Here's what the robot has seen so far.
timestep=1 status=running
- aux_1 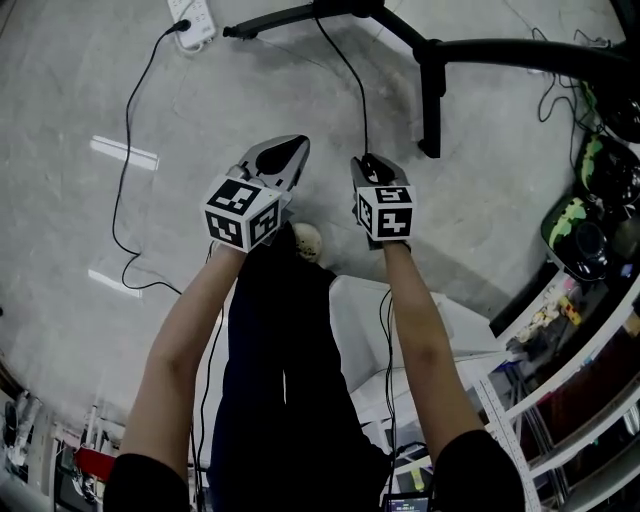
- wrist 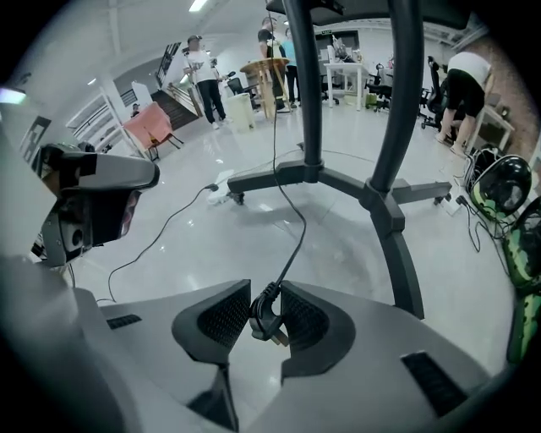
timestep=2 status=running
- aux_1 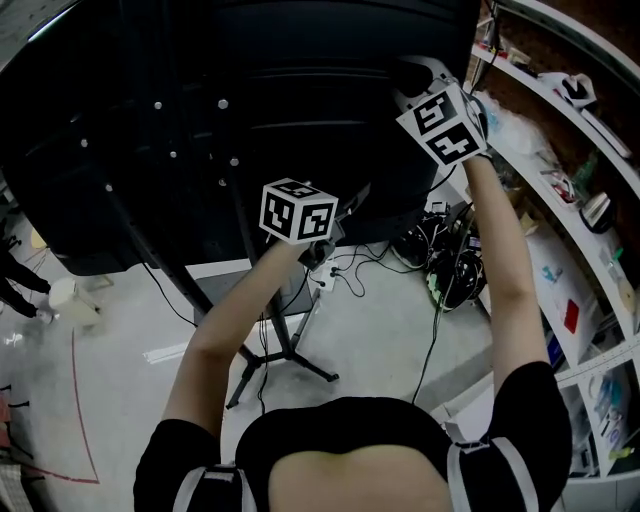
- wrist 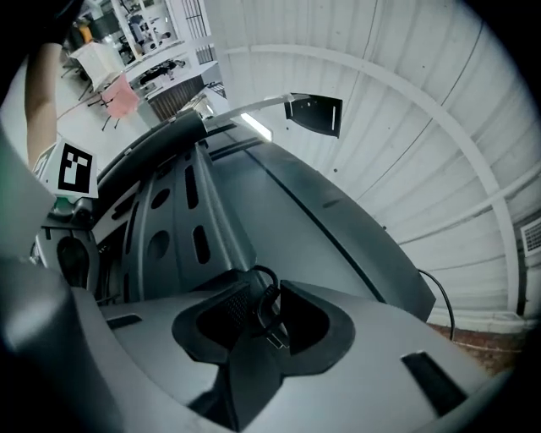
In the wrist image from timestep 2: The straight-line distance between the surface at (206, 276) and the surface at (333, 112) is 44.8 centimeters.
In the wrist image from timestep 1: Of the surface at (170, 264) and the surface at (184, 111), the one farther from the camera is the surface at (184, 111).
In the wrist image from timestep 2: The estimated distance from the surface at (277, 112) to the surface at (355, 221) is 264.8 centimeters.
